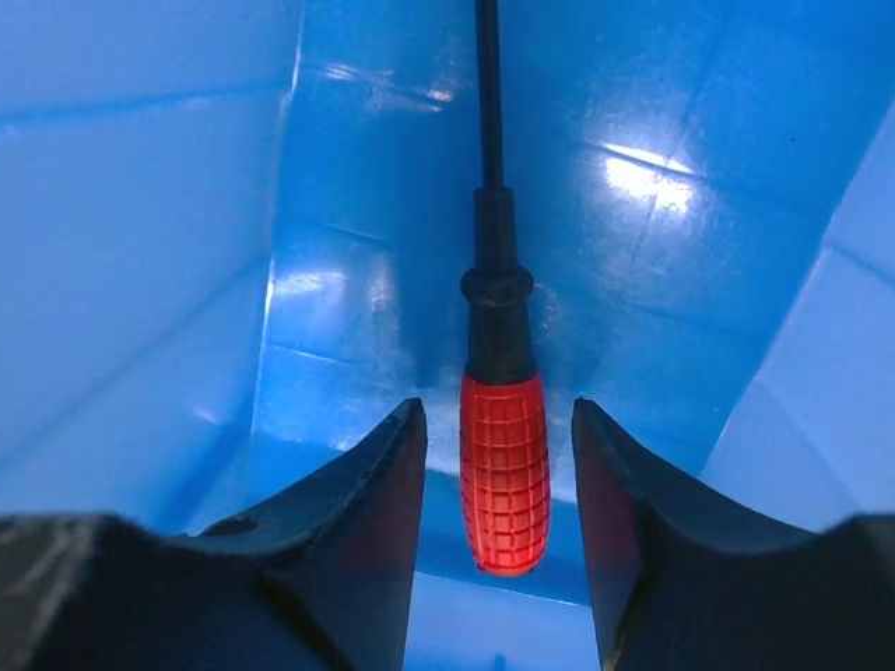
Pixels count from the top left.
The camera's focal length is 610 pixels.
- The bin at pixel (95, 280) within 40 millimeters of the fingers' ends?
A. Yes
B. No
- B.
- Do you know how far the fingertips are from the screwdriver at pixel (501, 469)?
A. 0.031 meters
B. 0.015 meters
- B.
